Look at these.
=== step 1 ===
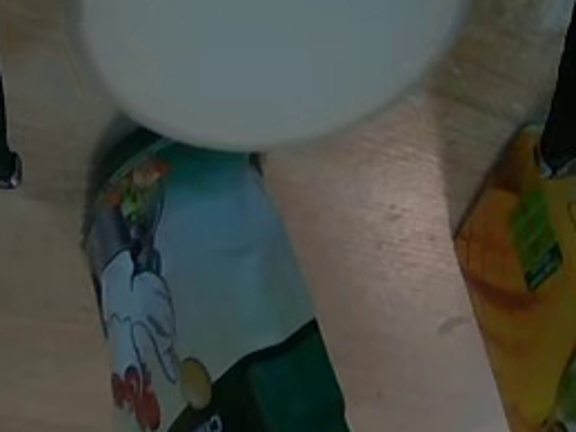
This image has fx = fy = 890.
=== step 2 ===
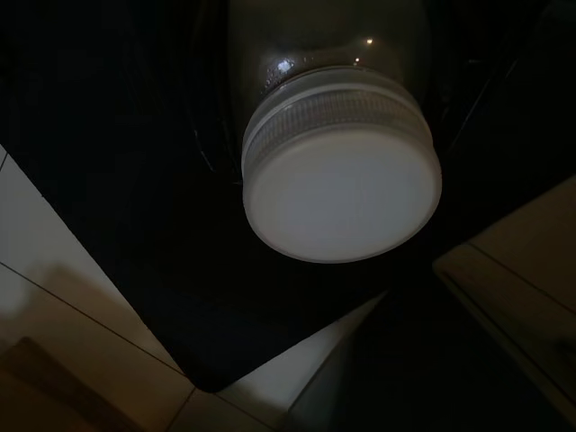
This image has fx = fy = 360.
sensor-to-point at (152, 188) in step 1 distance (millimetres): 261
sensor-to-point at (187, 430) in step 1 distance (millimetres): 231
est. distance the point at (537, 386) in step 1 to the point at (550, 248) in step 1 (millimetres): 43
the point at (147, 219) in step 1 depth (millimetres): 257
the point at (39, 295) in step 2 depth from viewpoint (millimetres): 778
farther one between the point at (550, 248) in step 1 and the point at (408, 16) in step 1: point at (550, 248) in step 1
